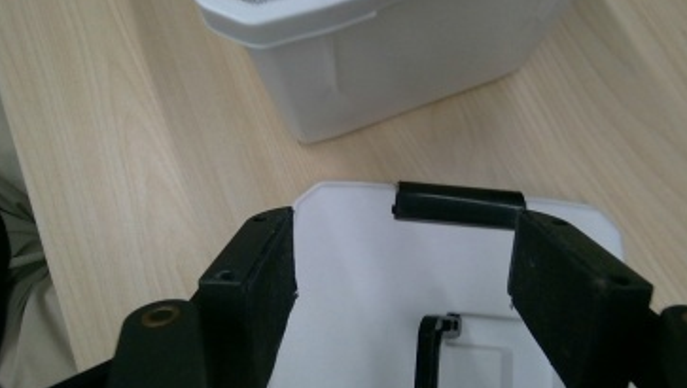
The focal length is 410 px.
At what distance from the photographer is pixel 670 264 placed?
0.229 m

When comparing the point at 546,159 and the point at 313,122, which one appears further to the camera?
the point at 546,159

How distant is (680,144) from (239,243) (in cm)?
28.8

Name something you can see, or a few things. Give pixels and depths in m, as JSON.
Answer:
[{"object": "tub", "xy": [388, 44], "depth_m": 0.168}, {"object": "lid", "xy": [369, 292], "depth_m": 0.202}]

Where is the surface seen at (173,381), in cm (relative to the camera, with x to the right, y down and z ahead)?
(-2.2, 2.4, 5.4)

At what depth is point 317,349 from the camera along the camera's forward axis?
0.644 ft

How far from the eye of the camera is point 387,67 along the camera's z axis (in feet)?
0.615

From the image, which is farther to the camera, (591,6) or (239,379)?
(591,6)

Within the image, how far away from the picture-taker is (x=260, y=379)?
0.075m

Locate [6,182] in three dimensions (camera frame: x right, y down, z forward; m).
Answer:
(-0.281, -0.009, 0.356)

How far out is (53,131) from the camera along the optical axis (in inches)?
10.29

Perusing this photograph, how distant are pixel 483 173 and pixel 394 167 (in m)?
0.054

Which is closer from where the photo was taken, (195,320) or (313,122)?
(195,320)

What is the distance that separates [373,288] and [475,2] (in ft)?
0.441

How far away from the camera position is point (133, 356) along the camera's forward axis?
0.058m

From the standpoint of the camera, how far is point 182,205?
24.6 cm

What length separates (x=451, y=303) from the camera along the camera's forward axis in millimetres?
200

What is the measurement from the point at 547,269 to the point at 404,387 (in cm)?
13.3
